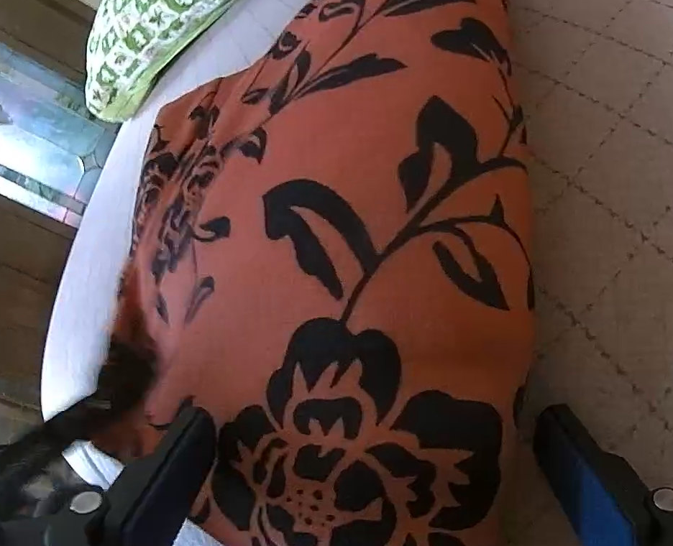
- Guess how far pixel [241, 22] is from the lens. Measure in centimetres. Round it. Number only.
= 44
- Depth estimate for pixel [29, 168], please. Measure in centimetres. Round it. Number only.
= 90
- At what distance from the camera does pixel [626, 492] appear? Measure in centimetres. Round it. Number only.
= 7
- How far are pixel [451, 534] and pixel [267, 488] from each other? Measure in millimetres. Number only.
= 48
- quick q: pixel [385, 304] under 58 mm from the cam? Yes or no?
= no
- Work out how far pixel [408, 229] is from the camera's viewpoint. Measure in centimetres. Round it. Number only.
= 10
